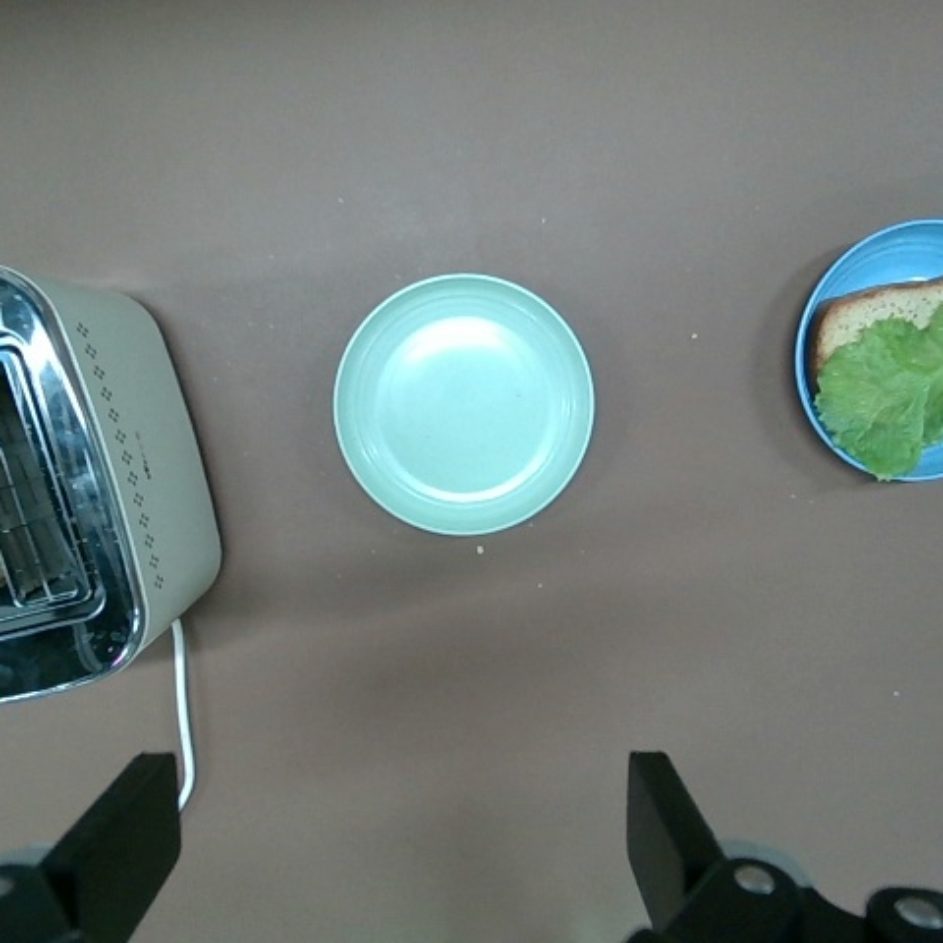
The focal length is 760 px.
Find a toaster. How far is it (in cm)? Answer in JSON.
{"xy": [44, 378], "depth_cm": 41.8}
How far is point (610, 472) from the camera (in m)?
0.614
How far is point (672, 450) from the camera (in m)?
0.613
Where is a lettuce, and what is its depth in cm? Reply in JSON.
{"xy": [894, 391], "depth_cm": 56.4}
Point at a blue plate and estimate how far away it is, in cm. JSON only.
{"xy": [462, 388], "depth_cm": 59.2}
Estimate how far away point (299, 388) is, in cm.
60.0
